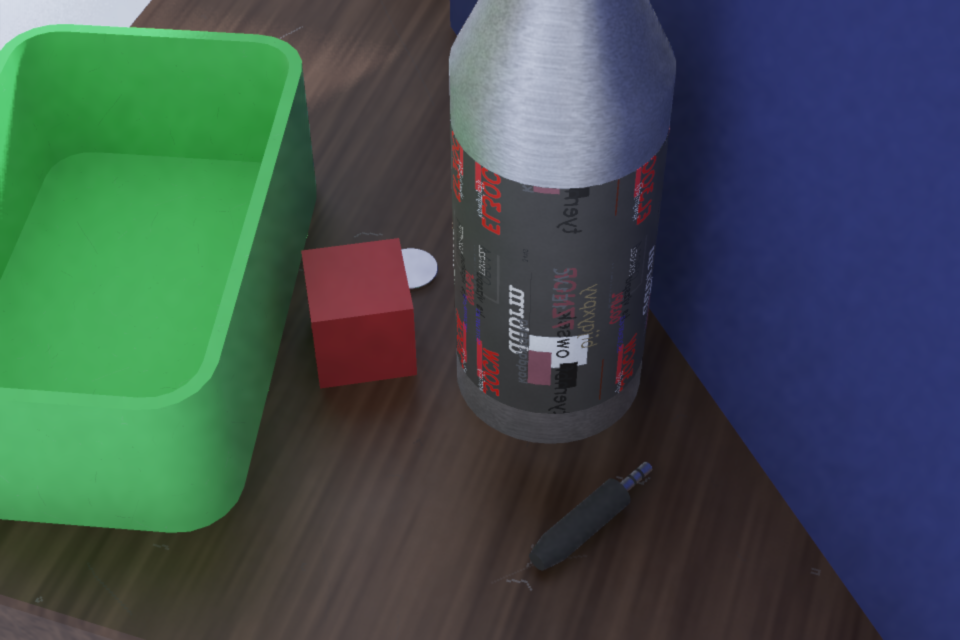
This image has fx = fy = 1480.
Calculate the distance from the block at (360,312) to the bin at (143,267).
9.8 centimeters
Let me know the depth of the bin at (143,267).
51.4 centimeters
Give me the direct distance from the plug at (585,520) to the point at (875,319).
11.1 centimeters
What's the camera depth reading for the point at (875,319)?
36.9 centimeters
